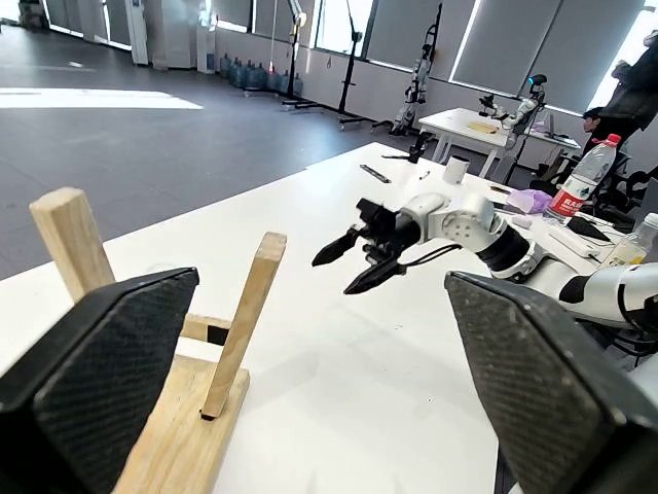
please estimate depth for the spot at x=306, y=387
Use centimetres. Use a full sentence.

In camera coordinates, the spot at x=306, y=387 has a depth of 40 centimetres.

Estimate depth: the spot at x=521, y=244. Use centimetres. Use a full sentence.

The spot at x=521, y=244 is at a depth of 42 centimetres.

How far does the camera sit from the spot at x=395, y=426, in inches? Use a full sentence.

From the viewpoint of this photo, the spot at x=395, y=426 is 15 inches away.

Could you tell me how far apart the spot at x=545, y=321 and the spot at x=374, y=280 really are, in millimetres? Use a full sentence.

The actual distance between the spot at x=545, y=321 and the spot at x=374, y=280 is close to 355 millimetres.

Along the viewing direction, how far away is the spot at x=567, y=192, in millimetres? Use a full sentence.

The z-distance from the camera to the spot at x=567, y=192 is 1063 millimetres.

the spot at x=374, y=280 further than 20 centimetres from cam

Yes

